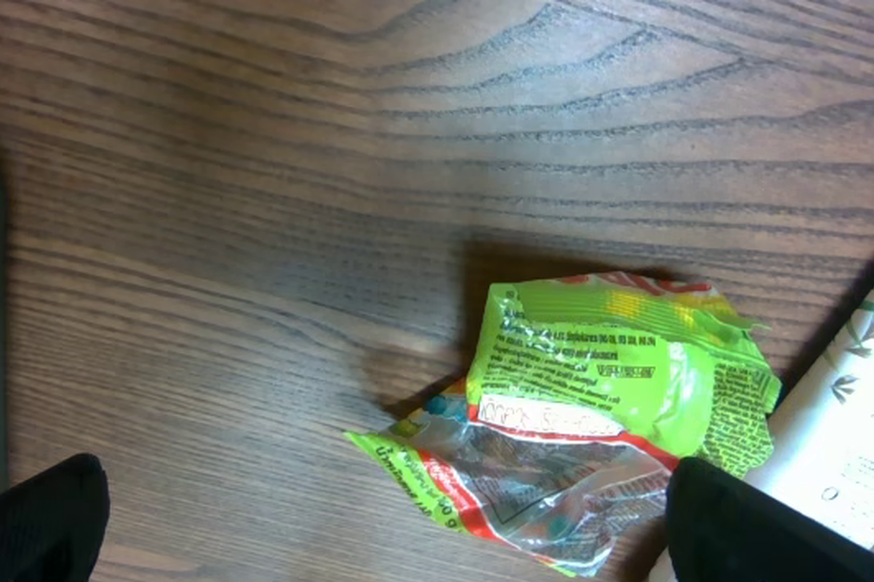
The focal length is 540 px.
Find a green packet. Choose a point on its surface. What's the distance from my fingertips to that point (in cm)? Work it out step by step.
Where the fingertips would meet: at (374, 486), depth ≈ 9.5 cm
Green packet: at (620, 360), depth ≈ 16.1 cm
Ahead = object depth − fingertip depth = 16.1 − 9.5 = 6.6 cm
Right of the fingertips ≈ 7.3 cm
Down from the fingertips ≈ -1.5 cm
Distance = √(ahead² + right² + down²) = √(6.6² + 7.3² + (-1.5)²) = 10.0 cm
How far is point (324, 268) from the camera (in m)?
0.210
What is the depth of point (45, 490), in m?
0.079
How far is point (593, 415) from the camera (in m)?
0.173
